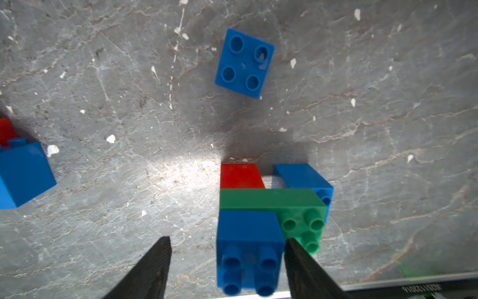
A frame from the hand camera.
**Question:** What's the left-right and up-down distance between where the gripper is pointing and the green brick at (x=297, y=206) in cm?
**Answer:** 3.7 cm to the right, 1.9 cm up

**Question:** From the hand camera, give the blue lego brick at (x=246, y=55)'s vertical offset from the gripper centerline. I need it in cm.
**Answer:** 9.0 cm up

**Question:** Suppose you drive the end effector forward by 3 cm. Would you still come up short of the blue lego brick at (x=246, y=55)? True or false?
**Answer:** true

